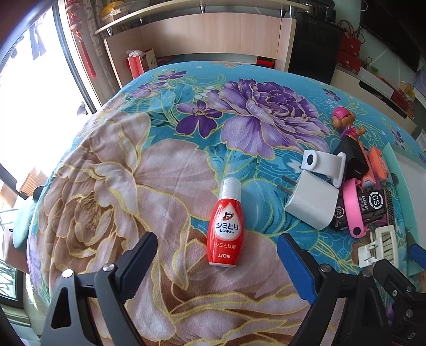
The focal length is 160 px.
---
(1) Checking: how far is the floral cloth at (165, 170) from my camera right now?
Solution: About 164 millimetres
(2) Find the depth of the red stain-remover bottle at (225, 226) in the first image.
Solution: About 119 millimetres
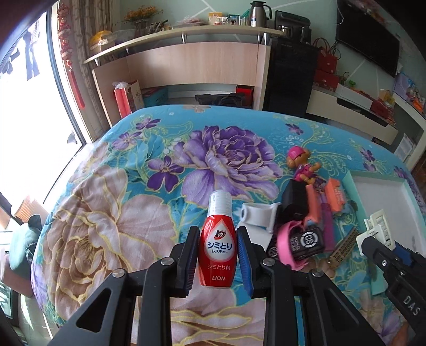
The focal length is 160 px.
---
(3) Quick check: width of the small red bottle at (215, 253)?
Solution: About 25 millimetres
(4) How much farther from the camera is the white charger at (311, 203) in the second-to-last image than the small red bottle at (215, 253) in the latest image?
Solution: 23 millimetres
